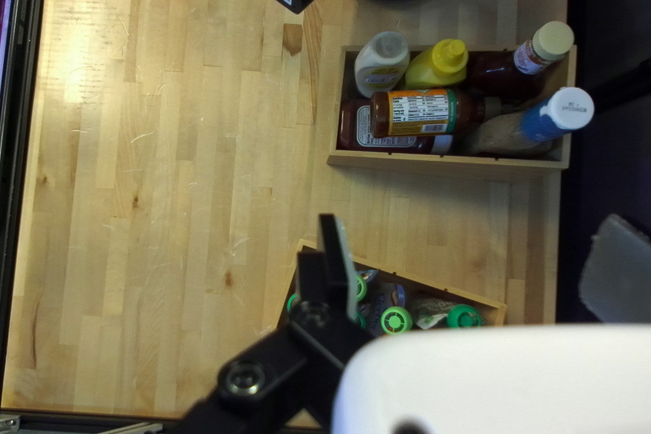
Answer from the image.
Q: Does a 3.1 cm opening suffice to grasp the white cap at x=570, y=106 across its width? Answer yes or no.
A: no
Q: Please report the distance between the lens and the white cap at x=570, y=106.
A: Looks like 42.7 cm.
